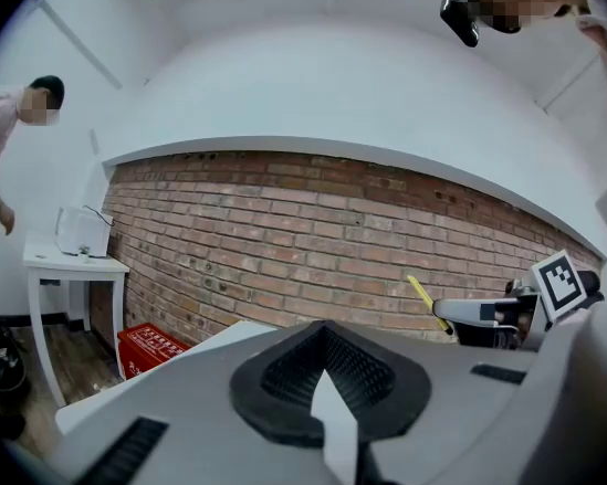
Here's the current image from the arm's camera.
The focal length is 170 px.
From the lens, the point at (352, 252) is about 587 millimeters away.
The range from the camera to the point at (322, 101) is 538 millimeters.
From the lens, the point at (330, 283) is about 583 millimeters away.
In camera coordinates, the point at (338, 276) has a depth of 582 millimeters.
Relative to the camera, the point at (408, 141) sits at a depth of 467 millimeters.
distance from the point at (322, 101) to the point at (352, 252) is roughly 617 millimeters
The point at (354, 277) lies at roughly 573 millimeters from the camera.
